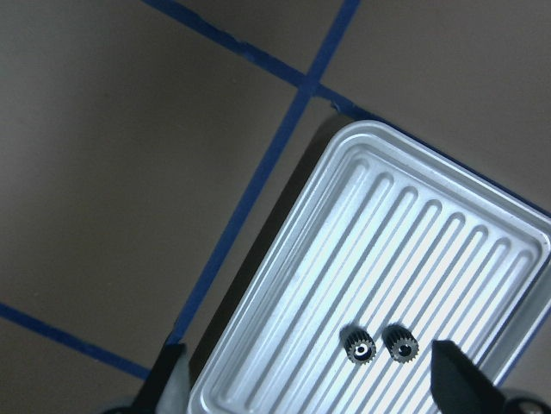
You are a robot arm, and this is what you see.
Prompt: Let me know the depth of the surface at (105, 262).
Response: 28.3 centimetres.

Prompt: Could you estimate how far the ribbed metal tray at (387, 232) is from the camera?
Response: 28.3 centimetres.

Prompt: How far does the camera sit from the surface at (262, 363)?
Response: 29.8 centimetres.

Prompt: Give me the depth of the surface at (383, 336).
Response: 29.8 centimetres.

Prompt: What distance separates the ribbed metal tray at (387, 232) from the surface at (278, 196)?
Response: 8.2 centimetres.

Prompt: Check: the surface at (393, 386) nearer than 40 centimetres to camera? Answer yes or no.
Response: Yes.

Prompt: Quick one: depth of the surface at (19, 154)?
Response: 26.7 centimetres.

